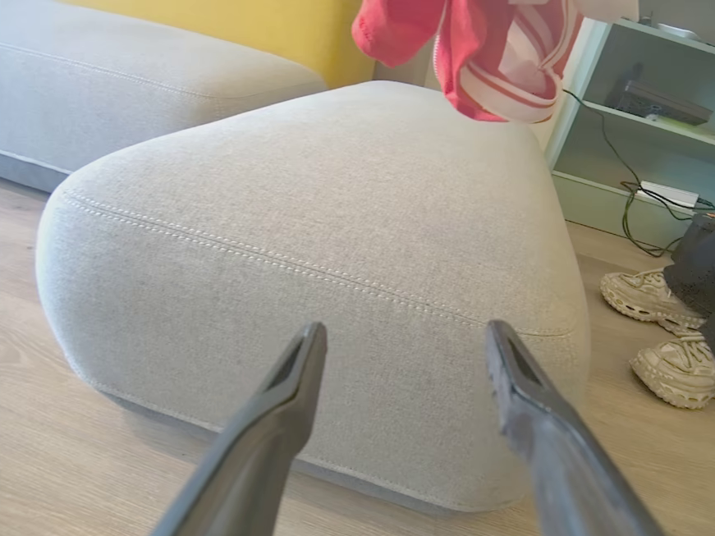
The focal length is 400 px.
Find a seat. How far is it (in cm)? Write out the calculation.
Position in the image: (323, 189)
Edges: (78, 170), (589, 363)
Span in pixels = sqrt((589 - 78)**2 + (363 - 170)**2) = 546 px
Actual span ~ 51.8 cm
Depth = focal length * actual span / span in pixels = 400 * 51.8 / 546 = 37.9 cm
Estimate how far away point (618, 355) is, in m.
0.932
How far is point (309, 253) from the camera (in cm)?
35.1
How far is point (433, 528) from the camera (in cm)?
52.2
